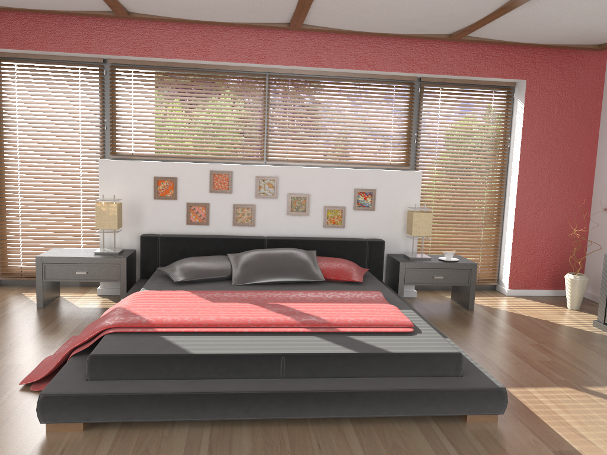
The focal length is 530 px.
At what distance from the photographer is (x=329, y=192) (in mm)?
4820

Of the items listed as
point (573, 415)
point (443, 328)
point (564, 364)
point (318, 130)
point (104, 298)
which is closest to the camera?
point (573, 415)

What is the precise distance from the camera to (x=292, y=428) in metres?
2.47

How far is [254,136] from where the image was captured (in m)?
4.95

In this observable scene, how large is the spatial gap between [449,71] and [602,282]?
227 centimetres

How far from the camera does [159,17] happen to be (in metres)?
4.27

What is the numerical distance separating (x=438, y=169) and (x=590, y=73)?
1694mm

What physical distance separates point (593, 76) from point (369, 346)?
399cm

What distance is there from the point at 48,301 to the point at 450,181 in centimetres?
382

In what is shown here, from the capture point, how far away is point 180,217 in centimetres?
470

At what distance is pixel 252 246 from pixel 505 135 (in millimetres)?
2770

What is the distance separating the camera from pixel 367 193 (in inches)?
191

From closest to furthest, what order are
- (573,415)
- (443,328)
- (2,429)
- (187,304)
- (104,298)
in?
1. (2,429)
2. (573,415)
3. (187,304)
4. (443,328)
5. (104,298)

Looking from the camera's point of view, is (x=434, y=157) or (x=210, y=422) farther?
(x=434, y=157)

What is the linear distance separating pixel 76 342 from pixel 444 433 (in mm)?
1939

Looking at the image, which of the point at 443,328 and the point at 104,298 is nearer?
the point at 443,328

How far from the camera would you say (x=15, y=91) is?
4720 millimetres

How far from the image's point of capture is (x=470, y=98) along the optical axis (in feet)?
16.9

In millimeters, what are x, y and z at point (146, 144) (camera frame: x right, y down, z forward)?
(-1448, -766, 4835)

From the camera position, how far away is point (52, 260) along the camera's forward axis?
4.18 m

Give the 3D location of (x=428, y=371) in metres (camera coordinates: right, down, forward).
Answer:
(0.64, 0.73, 2.67)

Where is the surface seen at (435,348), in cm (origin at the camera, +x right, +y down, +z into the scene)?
(68, 63, 273)

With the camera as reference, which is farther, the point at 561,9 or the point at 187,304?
the point at 561,9
